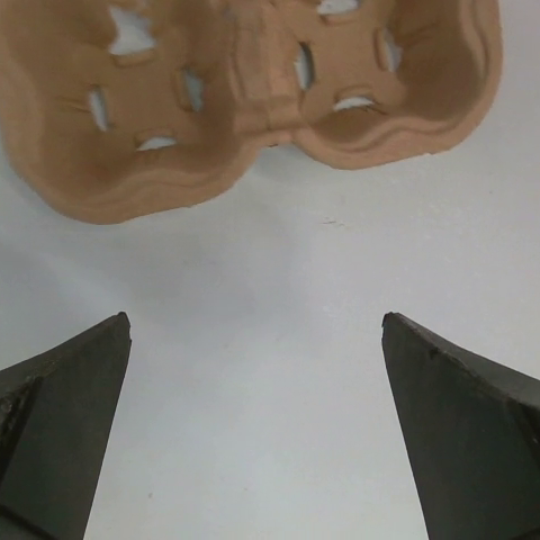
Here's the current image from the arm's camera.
**Question:** Need the left-right offset of the brown pulp cup carrier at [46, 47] wrt the fingertips. Answer in centimeters. Use signs: + is right.
**Answer:** -8.7

**Question:** Looking down the gripper's axis, how far ahead of the tips is the brown pulp cup carrier, in centimeters?
**Answer:** 10.8

